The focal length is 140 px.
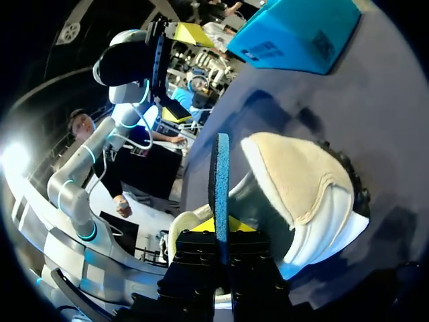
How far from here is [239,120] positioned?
38.8 cm

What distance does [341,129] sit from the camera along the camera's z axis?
0.123 metres

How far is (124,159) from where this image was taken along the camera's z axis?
0.735 meters

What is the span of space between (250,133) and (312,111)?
15.7 cm

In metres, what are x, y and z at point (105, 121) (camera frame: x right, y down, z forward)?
(-0.545, -0.203, 0.461)

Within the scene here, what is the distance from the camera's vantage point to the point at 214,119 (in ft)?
2.084

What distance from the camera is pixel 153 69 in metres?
0.150

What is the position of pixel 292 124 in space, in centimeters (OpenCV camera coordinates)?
(11.0, -6.6, 20.4)

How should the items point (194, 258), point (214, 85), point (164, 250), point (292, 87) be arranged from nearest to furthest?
point (194, 258) < point (292, 87) < point (164, 250) < point (214, 85)

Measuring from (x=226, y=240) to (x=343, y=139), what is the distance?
0.162 metres

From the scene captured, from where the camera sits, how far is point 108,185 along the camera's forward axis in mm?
646

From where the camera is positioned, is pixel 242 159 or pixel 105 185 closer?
pixel 242 159

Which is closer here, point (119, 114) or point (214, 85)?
point (119, 114)

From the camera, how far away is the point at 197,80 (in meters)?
2.686

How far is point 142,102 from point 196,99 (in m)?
2.278

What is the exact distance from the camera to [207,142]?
1.929ft

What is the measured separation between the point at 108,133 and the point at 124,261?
0.625 m

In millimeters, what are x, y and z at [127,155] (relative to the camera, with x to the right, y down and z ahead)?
(-616, -58, 745)

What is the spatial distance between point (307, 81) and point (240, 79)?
0.432 metres

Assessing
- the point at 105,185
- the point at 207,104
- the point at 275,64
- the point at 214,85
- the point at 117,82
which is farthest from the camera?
the point at 214,85

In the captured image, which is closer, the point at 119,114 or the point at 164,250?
the point at 119,114

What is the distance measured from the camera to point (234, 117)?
42.8 cm

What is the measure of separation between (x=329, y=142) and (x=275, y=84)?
224 millimetres
